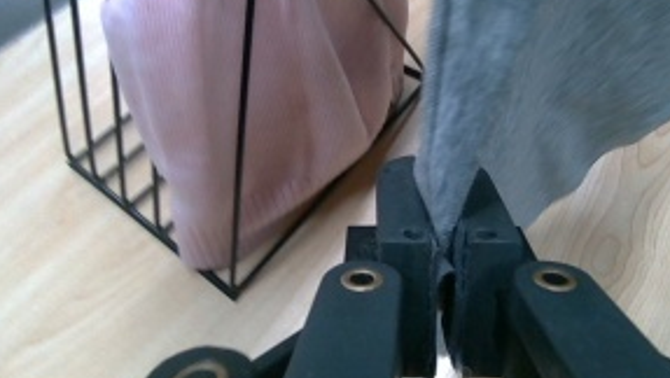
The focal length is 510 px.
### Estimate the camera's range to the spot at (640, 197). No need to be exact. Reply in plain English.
From where the picture was taken, the spot at (640, 197) is about 28 centimetres away.

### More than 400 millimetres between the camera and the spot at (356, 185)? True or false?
false

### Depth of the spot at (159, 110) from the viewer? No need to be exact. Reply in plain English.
The spot at (159, 110) lies at roughly 20 centimetres from the camera.

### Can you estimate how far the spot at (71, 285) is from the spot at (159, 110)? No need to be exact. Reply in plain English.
The direct distance between the spot at (159, 110) and the spot at (71, 285) works out to 15 centimetres.

